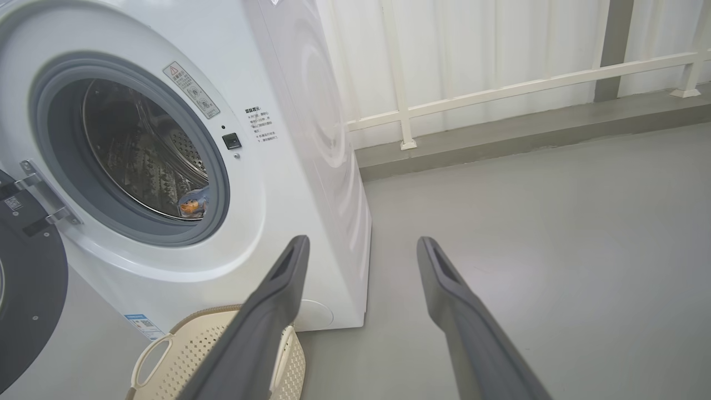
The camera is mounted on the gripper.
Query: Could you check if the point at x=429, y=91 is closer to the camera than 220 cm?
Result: Yes
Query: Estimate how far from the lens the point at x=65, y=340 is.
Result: Around 87.4 cm
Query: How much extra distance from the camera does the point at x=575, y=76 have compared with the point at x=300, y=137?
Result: Around 68.3 cm
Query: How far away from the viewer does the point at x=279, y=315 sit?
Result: Around 7.8 cm
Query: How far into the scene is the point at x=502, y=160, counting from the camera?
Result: Around 112.5 cm
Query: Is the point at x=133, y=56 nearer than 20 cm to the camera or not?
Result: No
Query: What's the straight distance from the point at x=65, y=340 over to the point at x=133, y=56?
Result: Around 105.5 cm
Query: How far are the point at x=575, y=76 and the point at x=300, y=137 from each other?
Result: Around 131.0 cm
